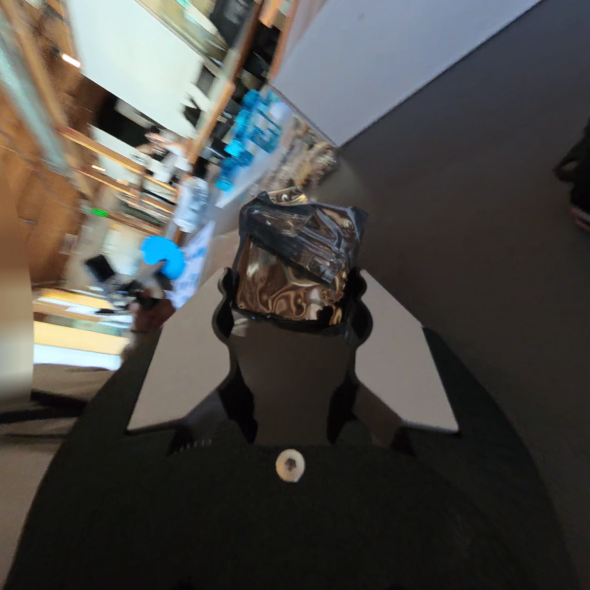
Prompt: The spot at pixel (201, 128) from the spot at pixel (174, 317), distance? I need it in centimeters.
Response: 247.3

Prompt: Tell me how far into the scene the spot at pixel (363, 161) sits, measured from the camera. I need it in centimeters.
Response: 21.7

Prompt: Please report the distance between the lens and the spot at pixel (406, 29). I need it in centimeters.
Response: 15.8

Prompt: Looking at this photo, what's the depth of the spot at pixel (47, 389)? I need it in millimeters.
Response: 310

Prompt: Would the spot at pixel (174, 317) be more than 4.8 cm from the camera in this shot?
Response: Yes.

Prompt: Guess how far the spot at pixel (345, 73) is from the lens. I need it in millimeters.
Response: 190

